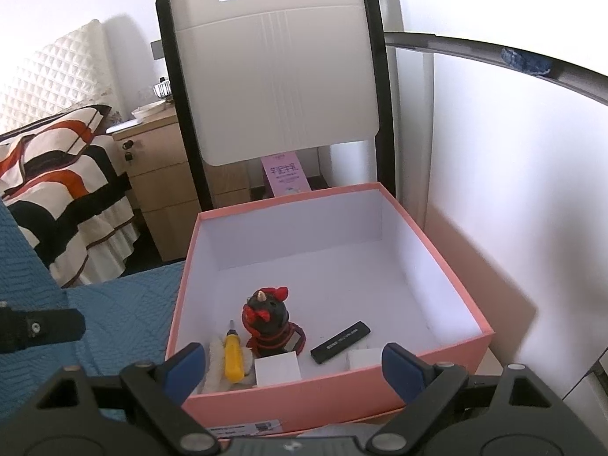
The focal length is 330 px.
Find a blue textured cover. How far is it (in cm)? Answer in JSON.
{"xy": [143, 298], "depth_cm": 54.9}
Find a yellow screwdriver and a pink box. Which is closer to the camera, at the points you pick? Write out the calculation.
Yellow screwdriver: pixel (233, 352), depth ≈ 36.5 cm
Pink box: pixel (285, 177), depth ≈ 137.3 cm
Comparison: 36.5 < 137.3
Closer to the camera: yellow screwdriver
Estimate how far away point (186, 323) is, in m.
0.355
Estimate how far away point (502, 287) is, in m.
0.347
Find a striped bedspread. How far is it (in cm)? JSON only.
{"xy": [59, 174], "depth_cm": 75.4}
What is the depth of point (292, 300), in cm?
50.1
